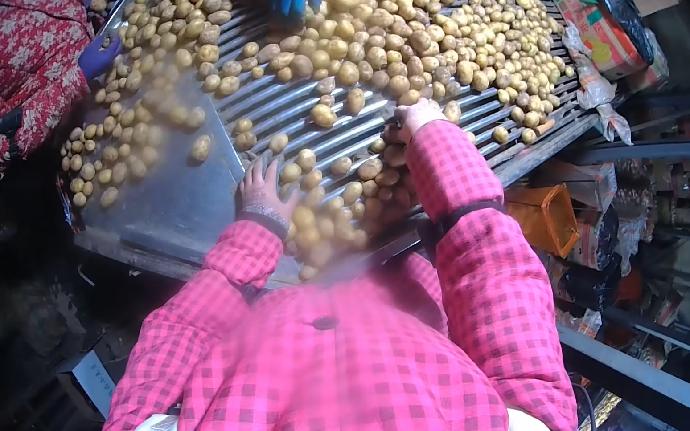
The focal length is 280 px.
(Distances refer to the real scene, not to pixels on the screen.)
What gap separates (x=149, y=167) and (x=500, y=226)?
63.8 centimetres

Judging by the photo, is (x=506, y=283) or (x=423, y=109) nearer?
(x=506, y=283)

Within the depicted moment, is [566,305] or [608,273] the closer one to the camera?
[608,273]

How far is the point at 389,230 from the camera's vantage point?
0.527m

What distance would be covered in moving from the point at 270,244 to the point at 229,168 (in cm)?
19.7

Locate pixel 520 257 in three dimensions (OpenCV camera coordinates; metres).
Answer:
(0.182, 0.041, 0.241)

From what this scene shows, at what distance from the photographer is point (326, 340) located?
185 mm

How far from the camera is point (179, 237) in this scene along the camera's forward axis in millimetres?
466

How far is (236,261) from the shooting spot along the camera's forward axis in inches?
14.45

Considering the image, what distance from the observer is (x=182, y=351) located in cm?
22.9

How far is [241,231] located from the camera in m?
0.392

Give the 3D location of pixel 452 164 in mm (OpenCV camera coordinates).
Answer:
(137, -66, 329)

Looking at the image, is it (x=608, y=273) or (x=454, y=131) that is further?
(x=608, y=273)

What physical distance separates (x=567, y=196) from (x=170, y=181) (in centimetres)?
139.7

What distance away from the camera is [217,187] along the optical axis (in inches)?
19.18

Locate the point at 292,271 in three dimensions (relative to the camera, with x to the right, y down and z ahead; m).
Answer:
(-0.103, 0.108, 0.521)

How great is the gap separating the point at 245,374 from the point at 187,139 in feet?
1.611

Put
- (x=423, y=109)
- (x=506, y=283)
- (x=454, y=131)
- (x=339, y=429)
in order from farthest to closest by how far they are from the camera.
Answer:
1. (x=423, y=109)
2. (x=454, y=131)
3. (x=506, y=283)
4. (x=339, y=429)

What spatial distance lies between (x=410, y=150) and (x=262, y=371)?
0.345m

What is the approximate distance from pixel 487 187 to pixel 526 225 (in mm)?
1152

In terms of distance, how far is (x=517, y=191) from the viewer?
140.1 cm

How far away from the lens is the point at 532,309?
0.653ft

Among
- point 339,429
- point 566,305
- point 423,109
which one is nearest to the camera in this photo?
point 339,429
